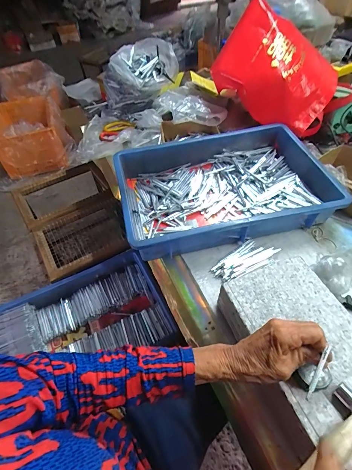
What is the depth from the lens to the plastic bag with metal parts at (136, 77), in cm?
86.7
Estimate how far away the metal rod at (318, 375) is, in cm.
27.7
